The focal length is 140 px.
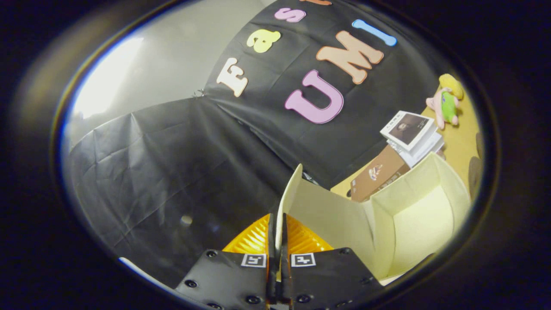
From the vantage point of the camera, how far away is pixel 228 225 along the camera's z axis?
59.5 cm

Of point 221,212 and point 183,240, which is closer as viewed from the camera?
point 183,240

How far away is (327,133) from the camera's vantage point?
81.9 cm

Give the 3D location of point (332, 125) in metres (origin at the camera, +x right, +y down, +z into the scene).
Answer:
(0.316, -0.240, 0.780)

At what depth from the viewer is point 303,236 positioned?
94 millimetres

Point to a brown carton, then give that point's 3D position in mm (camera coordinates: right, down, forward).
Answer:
(376, 172), at (392, 55, 472)

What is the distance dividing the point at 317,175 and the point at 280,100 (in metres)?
0.66

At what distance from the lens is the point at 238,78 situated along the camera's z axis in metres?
0.85

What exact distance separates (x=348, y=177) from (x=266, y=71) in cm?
100.1

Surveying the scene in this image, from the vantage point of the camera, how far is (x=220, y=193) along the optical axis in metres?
0.68

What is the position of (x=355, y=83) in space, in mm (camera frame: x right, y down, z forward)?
(419, -487, 587)

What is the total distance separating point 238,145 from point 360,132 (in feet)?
2.59

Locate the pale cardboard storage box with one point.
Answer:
(413, 215)

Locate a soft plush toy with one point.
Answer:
(445,103)

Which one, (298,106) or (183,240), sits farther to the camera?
(298,106)

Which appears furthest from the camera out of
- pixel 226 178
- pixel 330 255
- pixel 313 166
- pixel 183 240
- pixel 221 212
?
pixel 313 166

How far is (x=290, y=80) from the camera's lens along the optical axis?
73.2cm

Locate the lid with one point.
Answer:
[287,193]

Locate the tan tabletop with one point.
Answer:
[462,146]

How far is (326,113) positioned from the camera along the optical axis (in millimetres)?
758

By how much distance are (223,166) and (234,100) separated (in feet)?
2.00

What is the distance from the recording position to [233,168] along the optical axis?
2.666 ft
